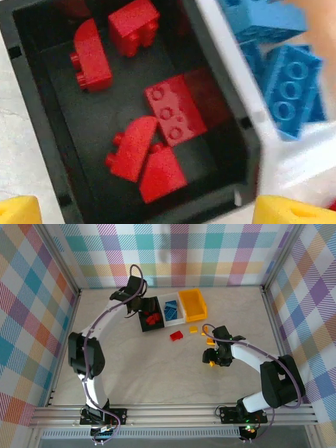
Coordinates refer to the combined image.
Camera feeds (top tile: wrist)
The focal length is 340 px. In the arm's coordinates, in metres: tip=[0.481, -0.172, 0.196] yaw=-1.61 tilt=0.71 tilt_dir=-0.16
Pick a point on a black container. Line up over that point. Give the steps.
Black container: at (28, 92)
Going straight down, the gripper lands at: (122, 186)
Offset right in the image ~ -0.057 m
Offset up in the image ~ 0.055 m
Image right, in the arm's axes = (cos(yaw), sin(yaw)) = (cos(-1.61), sin(-1.61)) = (-0.039, -0.999)
Image up, in the arm's axes = (-sin(yaw), cos(yaw)) = (0.999, -0.039)
Move = offset right * image right + offset up * image up = -0.057 * (-0.039, -0.999) + 0.055 * (0.999, -0.039) = (0.057, 0.055) m
New position = tip + move = (0.481, -0.172) + (0.057, 0.055) = (0.538, -0.117) m
Distance to move = sqrt(0.057**2 + 0.055**2) = 0.079 m
Lined up already (within 0.02 m)? 0.079 >= 0.02, so no
